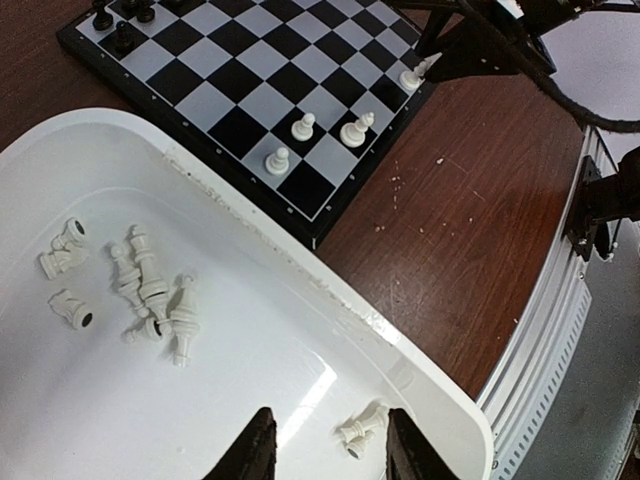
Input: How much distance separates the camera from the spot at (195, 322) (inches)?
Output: 7.5 inches
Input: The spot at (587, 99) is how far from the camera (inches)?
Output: 18.0 inches
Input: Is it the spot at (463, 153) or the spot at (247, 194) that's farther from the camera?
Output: the spot at (463, 153)
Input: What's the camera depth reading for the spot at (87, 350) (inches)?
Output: 6.7 inches
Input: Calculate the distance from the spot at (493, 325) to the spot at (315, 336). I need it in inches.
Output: 7.4 inches
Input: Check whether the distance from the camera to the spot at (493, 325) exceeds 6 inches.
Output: yes
